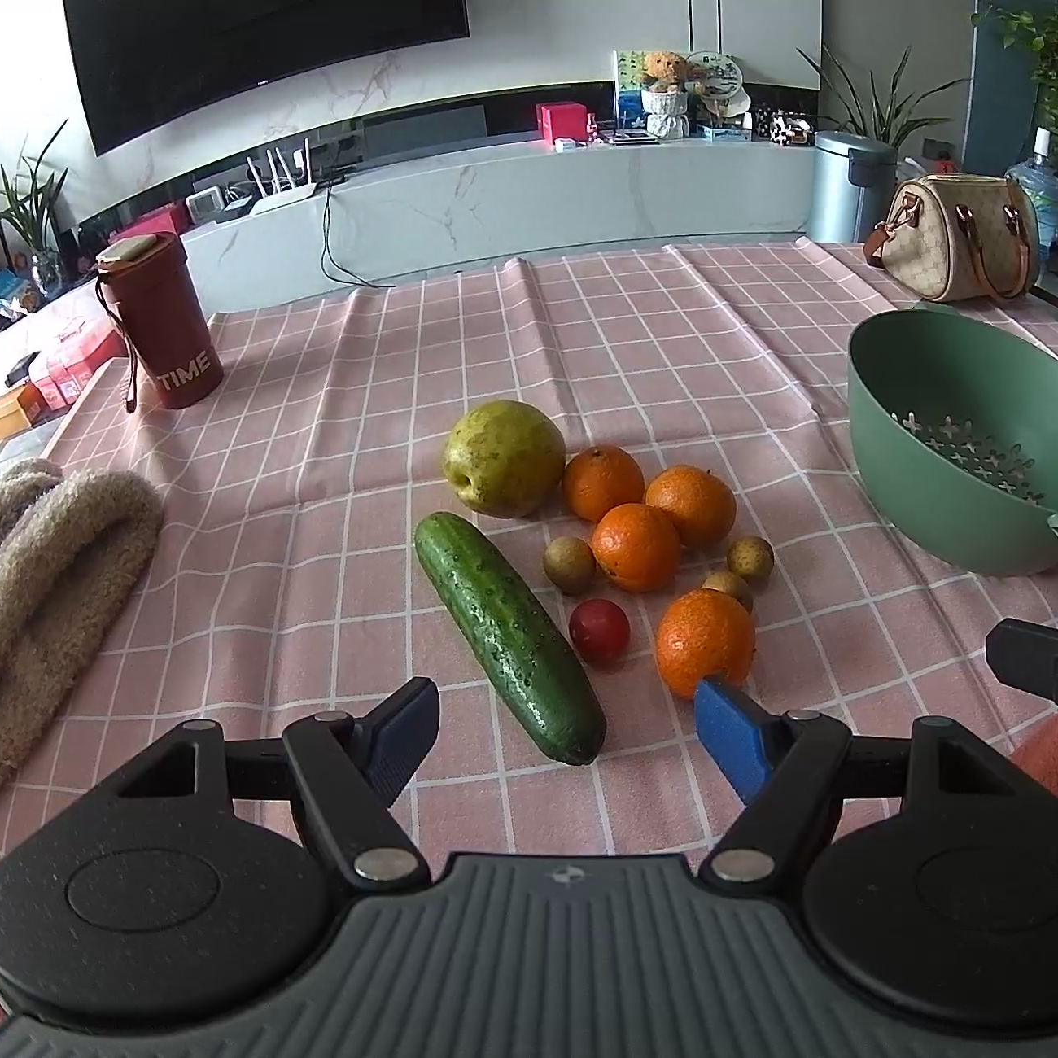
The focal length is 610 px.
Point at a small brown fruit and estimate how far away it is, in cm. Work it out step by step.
Pixel: (570, 563)
Edges: (569, 537), (569, 594)
Size in pixels = 594 − 537 = 57 px
Real size ≈ 2.8 cm
Depth = focal length × real size / size in pixels = 610 × 2.8 / 57 = 30.0 cm
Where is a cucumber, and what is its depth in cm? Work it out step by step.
Pixel: (529, 662)
Edges: (477, 661), (546, 612)
Size in pixels = √((546 − 477)² + (661 − 612)²) = 85 px
Real size ≈ 3.6 cm
Depth = focal length × real size / size in pixels = 610 × 3.6 / 85 = 25.8 cm
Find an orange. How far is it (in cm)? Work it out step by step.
Pixel: (706, 630)
Edges: (655, 655), (752, 626)
Size in pixels = √((752 − 655)² + (655 − 626)²) = 101 px
Real size ≈ 4.2 cm
Depth = focal length × real size / size in pixels = 610 × 4.2 / 101 = 25.4 cm
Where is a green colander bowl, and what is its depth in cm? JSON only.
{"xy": [985, 449], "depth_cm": 35.6}
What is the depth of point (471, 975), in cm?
4.3
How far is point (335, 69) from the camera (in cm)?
129.7
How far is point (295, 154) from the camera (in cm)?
144.1
